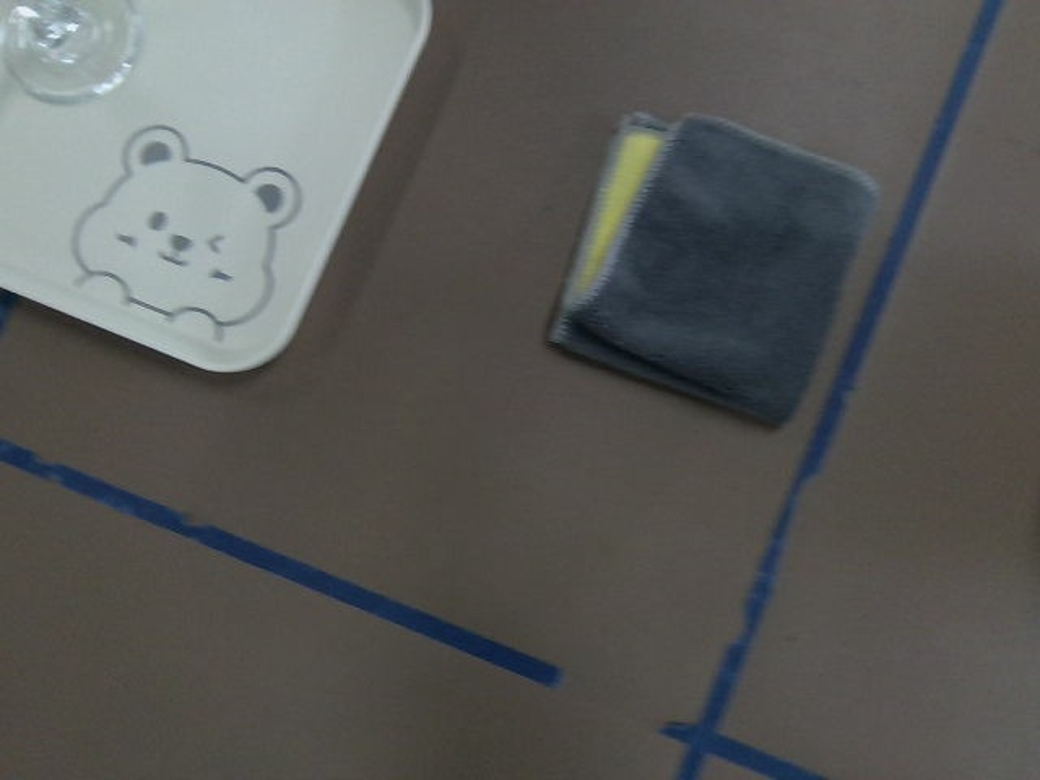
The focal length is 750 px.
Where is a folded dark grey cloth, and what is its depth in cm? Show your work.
Pixel: (732, 277)
Opposite edges: (665, 388), (758, 135)
Size in pixels = sqrt((758 - 665)^2 + (388 - 135)^2) = 270 px
Real size ≈ 13.3 cm
Depth = focal length * real size / size in pixels = 750 * 13.3 / 270 = 36.9 cm
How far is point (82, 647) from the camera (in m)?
0.352
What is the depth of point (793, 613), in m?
0.351
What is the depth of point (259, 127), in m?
0.379
